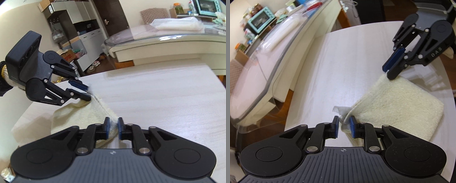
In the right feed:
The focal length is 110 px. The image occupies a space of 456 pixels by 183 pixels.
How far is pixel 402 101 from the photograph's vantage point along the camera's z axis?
16.0cm

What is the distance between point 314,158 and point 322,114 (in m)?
0.17

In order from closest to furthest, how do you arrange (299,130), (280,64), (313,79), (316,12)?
(299,130), (280,64), (313,79), (316,12)

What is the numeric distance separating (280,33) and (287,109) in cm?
26.5

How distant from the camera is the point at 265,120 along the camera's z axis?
244mm

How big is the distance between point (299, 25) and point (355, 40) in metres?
0.21

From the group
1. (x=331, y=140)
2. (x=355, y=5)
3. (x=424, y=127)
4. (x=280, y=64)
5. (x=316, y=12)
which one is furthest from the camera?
(x=355, y=5)

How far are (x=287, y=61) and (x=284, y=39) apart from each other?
0.390ft

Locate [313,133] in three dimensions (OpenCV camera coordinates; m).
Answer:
(-0.026, 0.035, 0.083)

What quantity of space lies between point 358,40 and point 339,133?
247 millimetres

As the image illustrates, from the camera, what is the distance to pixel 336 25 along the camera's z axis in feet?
2.77

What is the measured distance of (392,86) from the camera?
17.3 cm

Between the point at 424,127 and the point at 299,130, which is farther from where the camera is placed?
the point at 424,127

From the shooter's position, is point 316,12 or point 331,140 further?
point 316,12

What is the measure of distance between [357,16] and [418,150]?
1190 millimetres

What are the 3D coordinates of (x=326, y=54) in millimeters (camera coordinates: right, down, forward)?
(-51, -115, 298)

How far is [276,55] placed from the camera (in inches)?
9.61

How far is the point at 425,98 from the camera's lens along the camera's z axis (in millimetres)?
142

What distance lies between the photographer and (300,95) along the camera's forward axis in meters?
0.27

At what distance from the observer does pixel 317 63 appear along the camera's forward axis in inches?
11.57

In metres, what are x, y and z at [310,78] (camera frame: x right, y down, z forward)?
(-0.090, -0.039, 0.278)

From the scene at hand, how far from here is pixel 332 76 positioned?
0.25 meters

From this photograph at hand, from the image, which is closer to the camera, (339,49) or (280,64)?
(280,64)
